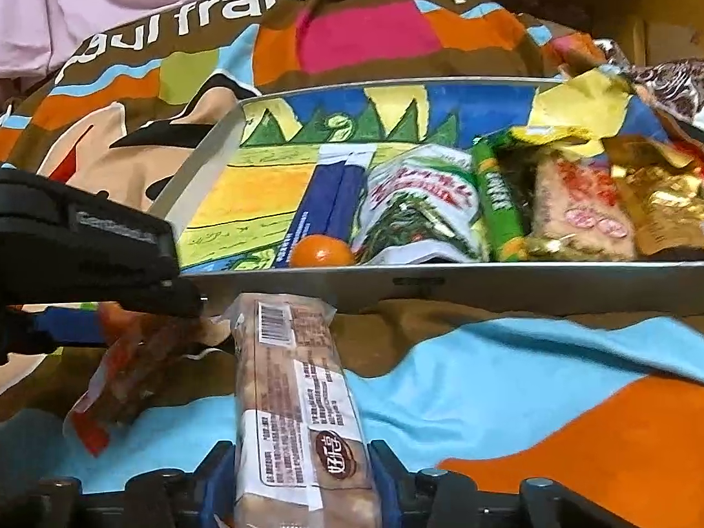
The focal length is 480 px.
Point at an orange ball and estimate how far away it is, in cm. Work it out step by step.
Pixel: (319, 251)
Opposite edges: (292, 251), (351, 251)
Apparent size = 351 - 292 = 59 px
Physical size ≈ 3.1 cm
Depth = focal length × physical size / apparent size = 480 × 3.1 / 59 = 25.2 cm
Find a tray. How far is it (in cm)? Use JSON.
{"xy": [555, 289], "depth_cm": 19.3}
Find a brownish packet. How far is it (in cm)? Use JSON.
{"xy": [677, 224], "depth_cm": 17.7}
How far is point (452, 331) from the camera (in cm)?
20.1
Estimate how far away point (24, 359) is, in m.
0.265
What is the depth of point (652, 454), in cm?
12.9
